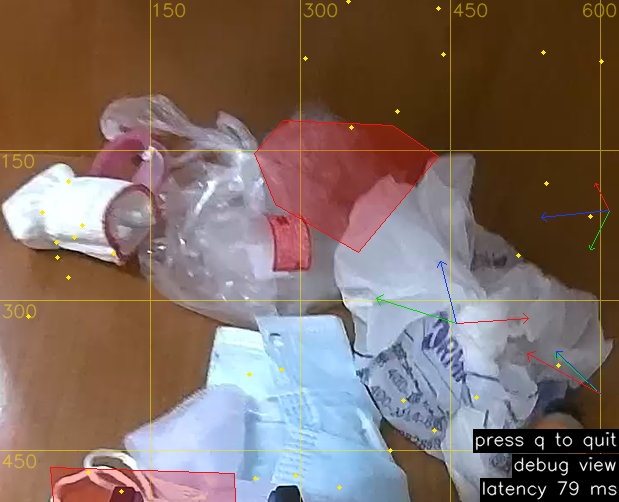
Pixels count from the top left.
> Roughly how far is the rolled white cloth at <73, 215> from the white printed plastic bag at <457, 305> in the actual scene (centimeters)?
That's roughly 17.2 centimeters.
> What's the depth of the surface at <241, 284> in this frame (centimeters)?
The camera is 22.7 centimeters from the surface at <241, 284>.
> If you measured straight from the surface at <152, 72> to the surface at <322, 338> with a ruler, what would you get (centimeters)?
~21.0 centimeters
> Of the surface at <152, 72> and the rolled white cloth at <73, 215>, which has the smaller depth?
The rolled white cloth at <73, 215> is nearer.
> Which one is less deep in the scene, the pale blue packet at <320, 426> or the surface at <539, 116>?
It looks like the pale blue packet at <320, 426> is nearer.
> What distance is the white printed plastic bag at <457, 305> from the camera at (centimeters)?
Depth: 18.8 centimeters.
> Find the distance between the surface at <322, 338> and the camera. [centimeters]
Looks like 21.2 centimeters.
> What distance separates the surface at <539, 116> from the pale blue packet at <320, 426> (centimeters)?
approx 22.4 centimeters
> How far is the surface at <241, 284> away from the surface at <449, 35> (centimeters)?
About 22.0 centimeters, straight-line.
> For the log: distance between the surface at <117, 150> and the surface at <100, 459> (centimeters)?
Looks like 17.9 centimeters.
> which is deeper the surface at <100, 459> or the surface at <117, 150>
The surface at <117, 150> is the more distant one.
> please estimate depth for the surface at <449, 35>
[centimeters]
I'd estimate 31.6 centimeters.
